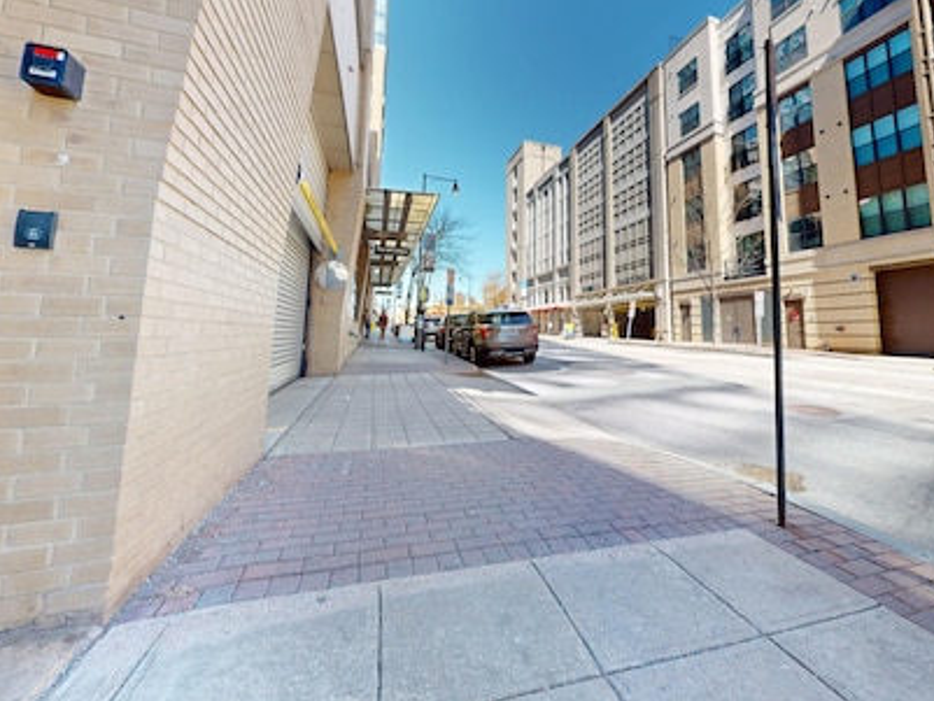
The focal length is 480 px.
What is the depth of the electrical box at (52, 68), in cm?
218.8
